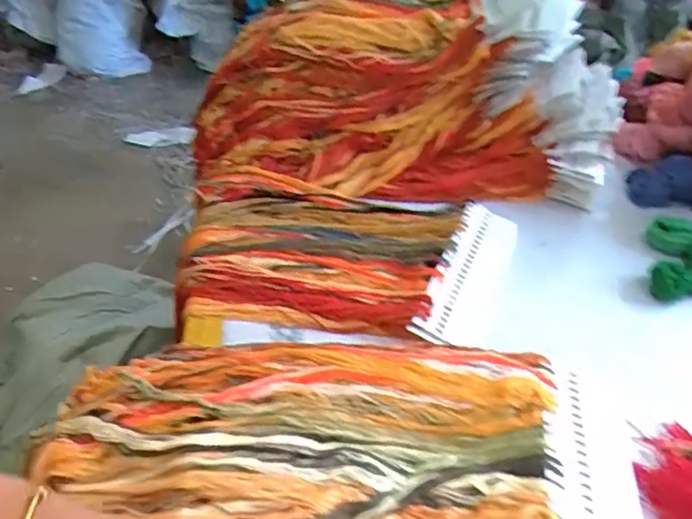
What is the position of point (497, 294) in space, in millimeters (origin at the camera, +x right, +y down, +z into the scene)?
(208, 48, 790)

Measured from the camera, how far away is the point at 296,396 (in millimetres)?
522

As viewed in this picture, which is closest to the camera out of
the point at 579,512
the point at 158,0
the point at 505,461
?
the point at 579,512

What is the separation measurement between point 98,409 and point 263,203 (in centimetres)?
40.9

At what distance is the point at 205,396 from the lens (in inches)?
20.44

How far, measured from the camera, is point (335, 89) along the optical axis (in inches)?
34.34

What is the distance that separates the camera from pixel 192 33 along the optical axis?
2385 millimetres

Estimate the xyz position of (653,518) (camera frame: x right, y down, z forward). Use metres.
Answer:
(0.306, 0.258, 0.574)

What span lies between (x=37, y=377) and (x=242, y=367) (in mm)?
793

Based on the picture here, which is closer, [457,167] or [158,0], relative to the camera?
[457,167]

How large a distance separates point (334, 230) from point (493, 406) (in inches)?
15.49

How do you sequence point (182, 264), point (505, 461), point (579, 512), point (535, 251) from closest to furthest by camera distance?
1. point (579, 512)
2. point (505, 461)
3. point (182, 264)
4. point (535, 251)

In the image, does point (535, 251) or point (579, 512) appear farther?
point (535, 251)

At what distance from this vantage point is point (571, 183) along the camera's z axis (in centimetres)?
90.7

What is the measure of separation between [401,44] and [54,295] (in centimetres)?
90.9

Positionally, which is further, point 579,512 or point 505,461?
point 505,461

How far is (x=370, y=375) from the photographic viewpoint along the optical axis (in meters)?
0.545

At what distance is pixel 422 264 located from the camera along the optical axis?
0.778m

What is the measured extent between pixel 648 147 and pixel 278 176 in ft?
2.229

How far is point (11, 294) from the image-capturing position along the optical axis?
176.2cm

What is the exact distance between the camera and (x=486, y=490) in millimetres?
472

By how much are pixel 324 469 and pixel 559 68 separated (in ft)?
2.425

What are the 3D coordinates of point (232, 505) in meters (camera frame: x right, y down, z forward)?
(-0.089, 0.191, 0.449)
